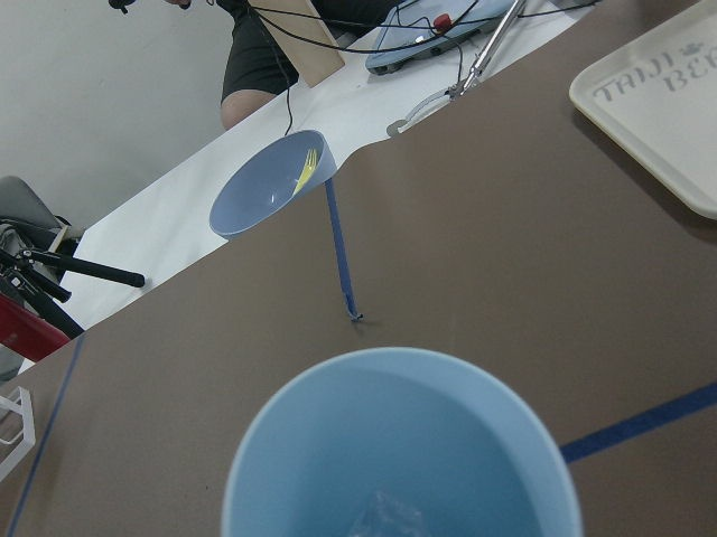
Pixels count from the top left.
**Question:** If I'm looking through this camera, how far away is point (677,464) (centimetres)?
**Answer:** 23.8 cm.

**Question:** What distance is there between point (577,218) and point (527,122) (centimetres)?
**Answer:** 13.7 cm.

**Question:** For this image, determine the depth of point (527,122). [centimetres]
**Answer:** 46.0 cm.

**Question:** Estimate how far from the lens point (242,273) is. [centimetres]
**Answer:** 56.6 cm.

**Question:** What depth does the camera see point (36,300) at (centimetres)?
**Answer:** 79.8 cm.

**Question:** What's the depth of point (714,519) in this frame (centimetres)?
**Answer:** 21.8 cm.

